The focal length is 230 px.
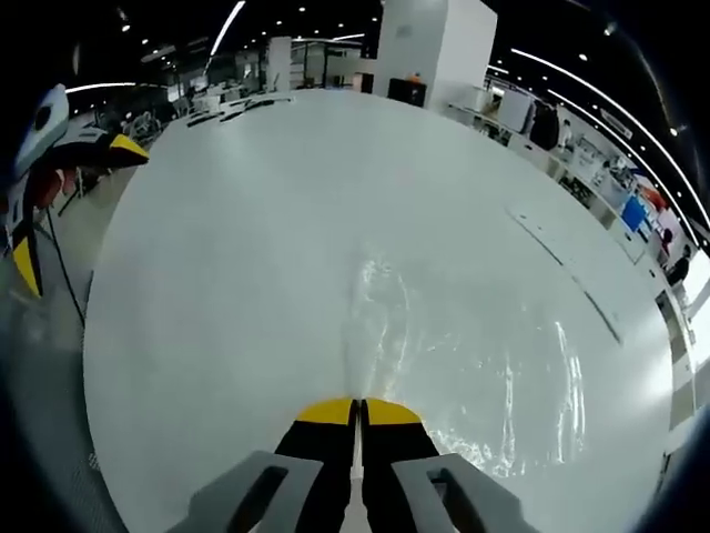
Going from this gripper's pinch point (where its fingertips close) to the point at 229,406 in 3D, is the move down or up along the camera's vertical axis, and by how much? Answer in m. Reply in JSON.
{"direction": "down", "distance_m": 0.022}

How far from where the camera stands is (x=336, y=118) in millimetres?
545

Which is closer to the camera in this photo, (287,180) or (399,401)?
(399,401)

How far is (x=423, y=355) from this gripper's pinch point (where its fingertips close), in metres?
0.048

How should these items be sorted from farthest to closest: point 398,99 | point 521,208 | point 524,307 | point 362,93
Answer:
point 398,99
point 362,93
point 521,208
point 524,307

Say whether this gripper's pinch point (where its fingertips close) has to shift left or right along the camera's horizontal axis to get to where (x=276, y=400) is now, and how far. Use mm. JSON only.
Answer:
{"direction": "left", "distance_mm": 61}

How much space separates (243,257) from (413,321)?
0.158 metres

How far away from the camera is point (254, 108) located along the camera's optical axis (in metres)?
0.673

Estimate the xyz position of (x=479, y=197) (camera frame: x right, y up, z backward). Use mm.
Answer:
(201, 145, -323)

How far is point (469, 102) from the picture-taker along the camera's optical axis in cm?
159.9

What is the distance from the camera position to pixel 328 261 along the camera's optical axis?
202 mm

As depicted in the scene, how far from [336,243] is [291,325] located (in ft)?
0.301

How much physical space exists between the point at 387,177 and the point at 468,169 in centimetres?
22.1

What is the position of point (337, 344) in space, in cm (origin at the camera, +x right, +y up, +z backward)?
(-1.3, -4.0, -15.7)

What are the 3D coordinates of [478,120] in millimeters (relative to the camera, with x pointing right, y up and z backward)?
(1481, 2007, -2012)

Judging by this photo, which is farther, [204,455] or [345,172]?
[345,172]

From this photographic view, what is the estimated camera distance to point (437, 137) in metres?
0.537

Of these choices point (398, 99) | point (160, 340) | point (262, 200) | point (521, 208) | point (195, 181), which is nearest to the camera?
point (160, 340)

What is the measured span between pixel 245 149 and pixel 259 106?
0.610 metres

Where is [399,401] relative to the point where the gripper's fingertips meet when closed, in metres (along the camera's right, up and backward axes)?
(0.017, -0.019, -0.009)

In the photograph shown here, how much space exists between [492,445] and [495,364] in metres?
0.066

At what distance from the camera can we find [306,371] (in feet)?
0.471

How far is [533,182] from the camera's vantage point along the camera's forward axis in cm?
47.4

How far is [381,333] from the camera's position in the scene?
6.52 inches

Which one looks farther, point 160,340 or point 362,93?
point 362,93

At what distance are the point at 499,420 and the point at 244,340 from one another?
0.196 metres

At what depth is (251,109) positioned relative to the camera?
66.0 centimetres
